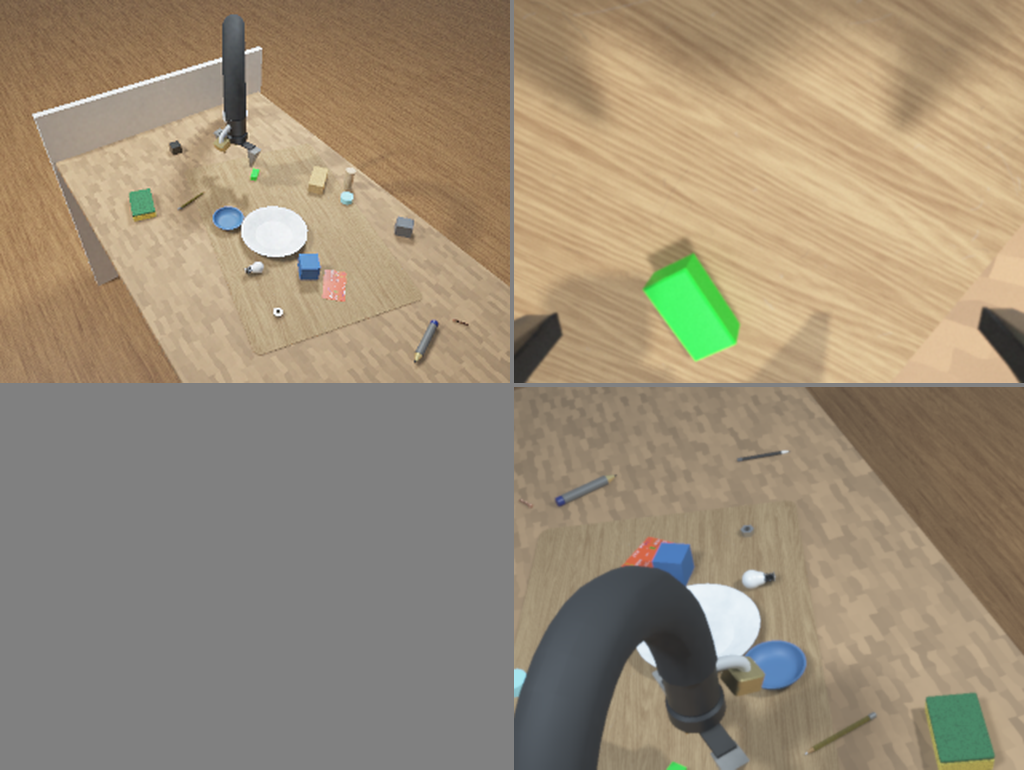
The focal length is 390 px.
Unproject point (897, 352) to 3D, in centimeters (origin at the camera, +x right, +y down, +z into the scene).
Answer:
(5.9, 7.4, 17.2)

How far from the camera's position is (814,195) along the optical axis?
0.504 ft

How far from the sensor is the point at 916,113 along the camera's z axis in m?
0.143

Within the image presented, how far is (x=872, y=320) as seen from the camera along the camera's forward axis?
0.168 m

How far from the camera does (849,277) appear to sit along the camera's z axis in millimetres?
163

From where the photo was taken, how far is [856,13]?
13.6cm

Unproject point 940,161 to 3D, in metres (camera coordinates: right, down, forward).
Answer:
(0.065, -0.011, 0.148)

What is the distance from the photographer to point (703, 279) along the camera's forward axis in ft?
0.518

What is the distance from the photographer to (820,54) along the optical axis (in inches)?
5.49

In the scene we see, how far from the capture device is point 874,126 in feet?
0.476

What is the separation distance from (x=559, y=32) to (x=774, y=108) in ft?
0.259

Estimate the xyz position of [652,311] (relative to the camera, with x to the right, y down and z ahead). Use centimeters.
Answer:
(-5.2, 5.4, 17.2)

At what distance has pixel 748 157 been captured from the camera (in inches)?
5.93
